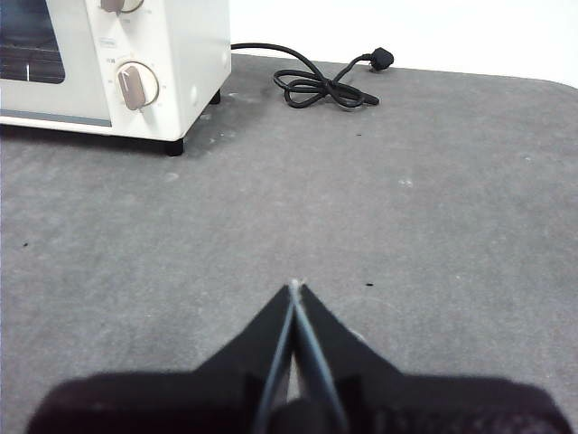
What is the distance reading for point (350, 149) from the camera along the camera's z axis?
44.6 centimetres

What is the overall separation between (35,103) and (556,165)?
0.53 metres

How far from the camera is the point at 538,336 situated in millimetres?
257

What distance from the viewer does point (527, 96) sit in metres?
0.62

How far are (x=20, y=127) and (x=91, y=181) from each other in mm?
146

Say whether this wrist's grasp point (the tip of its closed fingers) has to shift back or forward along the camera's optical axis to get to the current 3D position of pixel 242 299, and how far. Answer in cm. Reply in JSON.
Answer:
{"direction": "forward", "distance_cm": 13.2}

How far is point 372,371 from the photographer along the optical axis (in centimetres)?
7.9

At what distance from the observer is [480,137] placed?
0.49m

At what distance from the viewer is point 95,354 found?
8.94 inches

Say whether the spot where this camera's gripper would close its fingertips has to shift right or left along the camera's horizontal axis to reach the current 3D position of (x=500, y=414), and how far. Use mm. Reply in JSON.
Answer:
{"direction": "right", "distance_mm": 26}

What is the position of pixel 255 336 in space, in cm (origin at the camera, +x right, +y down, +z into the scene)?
(-0.9, 2.7, 9.2)

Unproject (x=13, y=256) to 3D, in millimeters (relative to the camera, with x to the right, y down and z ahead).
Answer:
(-195, 28, 283)

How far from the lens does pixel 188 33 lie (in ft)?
1.18

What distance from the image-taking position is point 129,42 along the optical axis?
0.32m

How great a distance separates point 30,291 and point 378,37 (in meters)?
0.62

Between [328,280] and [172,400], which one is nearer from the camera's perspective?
[172,400]

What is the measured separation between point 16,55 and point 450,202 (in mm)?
398

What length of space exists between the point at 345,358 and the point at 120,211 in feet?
0.96

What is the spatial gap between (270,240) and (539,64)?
2.030 ft

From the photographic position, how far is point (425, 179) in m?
0.40

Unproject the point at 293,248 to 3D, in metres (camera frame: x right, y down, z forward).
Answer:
(-0.002, 0.025, 0.310)

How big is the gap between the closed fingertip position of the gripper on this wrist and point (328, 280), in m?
0.15

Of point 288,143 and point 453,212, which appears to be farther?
point 288,143

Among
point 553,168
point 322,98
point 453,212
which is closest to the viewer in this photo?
point 453,212

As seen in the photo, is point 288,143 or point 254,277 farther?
point 288,143

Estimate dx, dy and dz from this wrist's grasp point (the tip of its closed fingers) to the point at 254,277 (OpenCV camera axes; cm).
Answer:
(-2.9, 1.7, 14.9)

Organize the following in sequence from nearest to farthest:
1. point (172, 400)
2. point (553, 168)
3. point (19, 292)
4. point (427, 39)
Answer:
point (172, 400) → point (19, 292) → point (553, 168) → point (427, 39)
